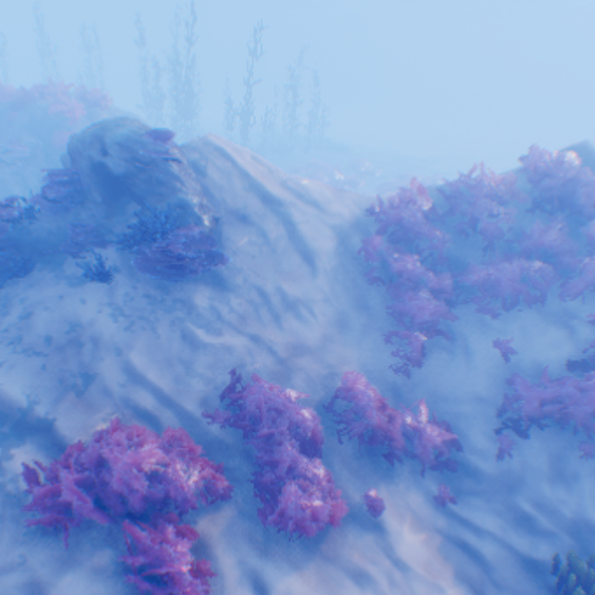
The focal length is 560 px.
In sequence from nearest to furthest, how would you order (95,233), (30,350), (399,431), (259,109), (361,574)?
(361,574) < (30,350) < (399,431) < (95,233) < (259,109)

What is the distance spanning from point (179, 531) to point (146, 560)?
1.97 ft

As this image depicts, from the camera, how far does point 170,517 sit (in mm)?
7143

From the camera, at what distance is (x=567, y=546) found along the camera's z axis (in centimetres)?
928

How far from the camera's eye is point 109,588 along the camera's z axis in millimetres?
6494

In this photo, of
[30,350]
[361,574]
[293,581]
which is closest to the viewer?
[293,581]

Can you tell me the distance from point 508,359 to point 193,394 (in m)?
6.43

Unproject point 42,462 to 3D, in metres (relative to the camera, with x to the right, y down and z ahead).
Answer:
(-3.79, 2.46, 7.85)

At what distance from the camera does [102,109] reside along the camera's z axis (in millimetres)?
25231

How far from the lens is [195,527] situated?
295 inches

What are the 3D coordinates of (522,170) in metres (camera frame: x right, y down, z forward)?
(5.45, -3.02, 14.57)

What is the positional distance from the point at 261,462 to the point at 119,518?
7.72 feet

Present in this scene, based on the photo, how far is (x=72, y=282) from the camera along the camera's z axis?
10.5 m

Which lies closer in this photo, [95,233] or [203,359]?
[203,359]

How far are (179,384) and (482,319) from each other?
6.70 metres

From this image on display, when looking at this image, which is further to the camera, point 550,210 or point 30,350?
point 550,210

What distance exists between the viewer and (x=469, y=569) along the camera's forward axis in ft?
28.8

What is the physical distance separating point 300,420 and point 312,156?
112 feet

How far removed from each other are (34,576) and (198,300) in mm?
5479

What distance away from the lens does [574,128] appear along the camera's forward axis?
77570 millimetres

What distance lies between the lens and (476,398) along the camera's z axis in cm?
1127

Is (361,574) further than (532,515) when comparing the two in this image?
No

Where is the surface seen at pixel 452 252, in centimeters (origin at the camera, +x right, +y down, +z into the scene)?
(354, -96, 1345)
